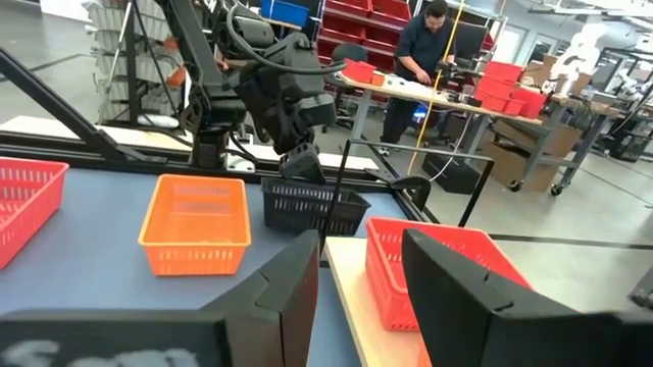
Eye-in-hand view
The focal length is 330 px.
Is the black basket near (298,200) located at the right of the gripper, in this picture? Nope
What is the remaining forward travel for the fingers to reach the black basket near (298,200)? Roughly 13.1 in
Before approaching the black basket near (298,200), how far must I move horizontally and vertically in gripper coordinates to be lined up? 2.1 in left; 5.0 in down
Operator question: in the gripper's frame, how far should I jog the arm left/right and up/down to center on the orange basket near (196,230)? 7.4 in left; 6.2 in down
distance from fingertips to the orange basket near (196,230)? Roughly 15.0 in
